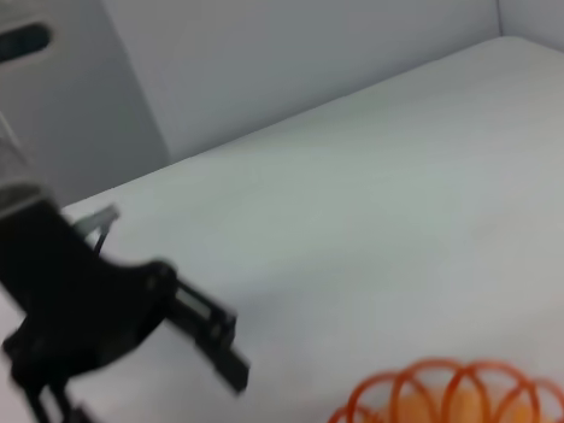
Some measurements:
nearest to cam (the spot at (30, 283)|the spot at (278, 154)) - The spot at (30, 283)
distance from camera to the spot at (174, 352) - 47.4 cm
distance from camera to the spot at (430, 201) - 53.7 cm
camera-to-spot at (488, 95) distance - 66.2 cm
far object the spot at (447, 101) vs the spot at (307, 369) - The spot at (447, 101)
